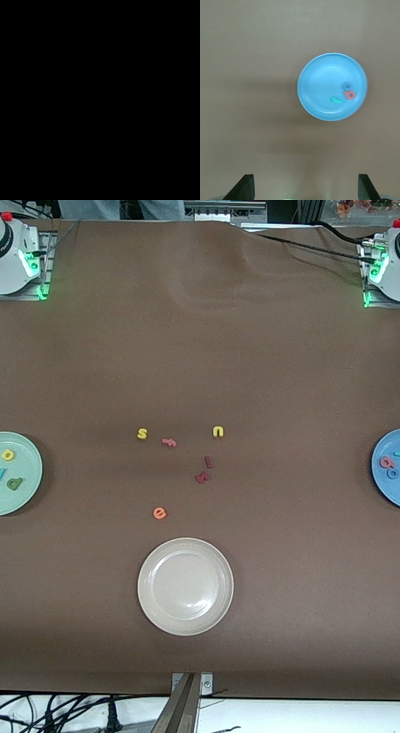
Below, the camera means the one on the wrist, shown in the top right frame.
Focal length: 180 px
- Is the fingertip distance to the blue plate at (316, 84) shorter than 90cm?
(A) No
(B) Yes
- (B) Yes
